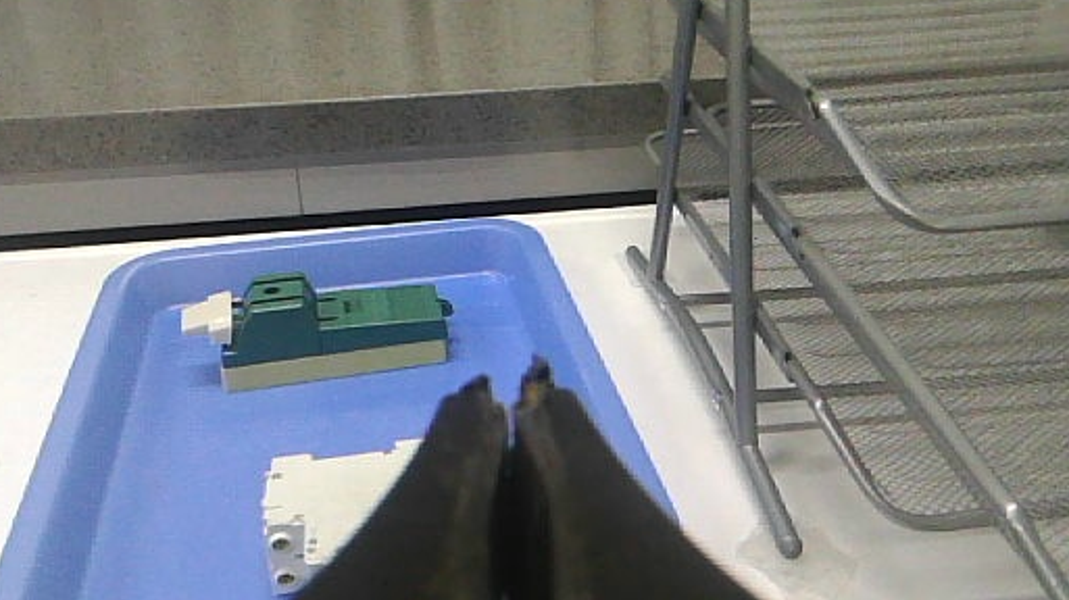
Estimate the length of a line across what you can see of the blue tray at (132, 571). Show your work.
True span ~ 27.5 cm
Edge pixels: (19, 510), (583, 325)
Span in pixels = sqrt((583 - 19)**2 + (510 - 325)**2) = 594 px
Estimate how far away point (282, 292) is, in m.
0.542
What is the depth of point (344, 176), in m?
0.721
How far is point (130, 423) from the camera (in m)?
0.518
